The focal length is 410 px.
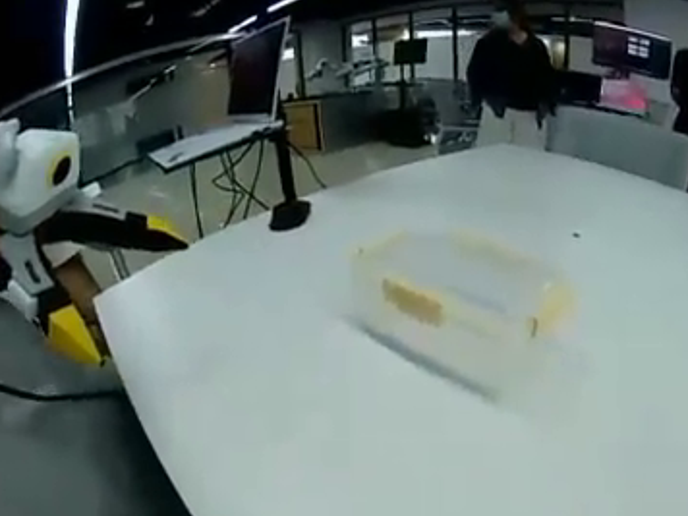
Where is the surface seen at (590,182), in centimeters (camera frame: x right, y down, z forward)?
(55.2, -20.2, 81.3)

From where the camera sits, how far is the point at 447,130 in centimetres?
290.9

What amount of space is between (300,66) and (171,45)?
77.88 inches

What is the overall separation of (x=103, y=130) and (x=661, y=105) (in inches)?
241.97

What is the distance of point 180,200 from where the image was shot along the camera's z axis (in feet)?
11.417

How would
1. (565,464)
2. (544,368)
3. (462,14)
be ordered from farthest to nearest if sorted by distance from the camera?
(462,14) > (544,368) > (565,464)

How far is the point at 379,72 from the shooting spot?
5.234m

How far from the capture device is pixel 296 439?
280mm

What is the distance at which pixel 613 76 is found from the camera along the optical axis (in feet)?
7.703

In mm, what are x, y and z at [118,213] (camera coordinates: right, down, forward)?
(-204, -50, 331)

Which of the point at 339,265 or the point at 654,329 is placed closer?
the point at 654,329

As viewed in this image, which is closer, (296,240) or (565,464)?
(565,464)

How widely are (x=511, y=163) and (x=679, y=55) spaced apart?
1.765 meters

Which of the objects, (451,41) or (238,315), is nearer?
(238,315)

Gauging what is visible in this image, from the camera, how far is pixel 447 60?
5000mm

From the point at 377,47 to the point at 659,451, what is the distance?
20.190ft

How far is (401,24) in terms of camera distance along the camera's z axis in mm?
5115

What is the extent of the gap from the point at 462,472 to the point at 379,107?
17.206 ft

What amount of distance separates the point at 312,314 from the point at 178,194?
369.1 centimetres

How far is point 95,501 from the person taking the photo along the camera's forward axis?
22.3cm

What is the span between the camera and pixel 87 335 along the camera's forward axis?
0.230 metres

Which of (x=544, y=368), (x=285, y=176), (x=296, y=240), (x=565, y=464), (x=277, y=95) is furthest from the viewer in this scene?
(x=285, y=176)

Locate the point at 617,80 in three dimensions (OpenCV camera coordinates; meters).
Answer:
(1.895, -1.463, 2.338)
